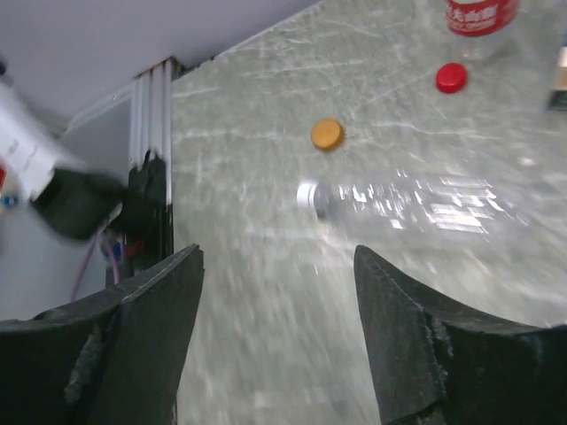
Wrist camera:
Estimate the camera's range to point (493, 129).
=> 34.9 cm from the camera.
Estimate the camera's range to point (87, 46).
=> 56.0 cm from the camera.
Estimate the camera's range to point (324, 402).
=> 34.4 cm from the camera.
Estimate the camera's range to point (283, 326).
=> 38.4 cm from the camera.
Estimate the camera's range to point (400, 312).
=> 8.5 cm from the camera.
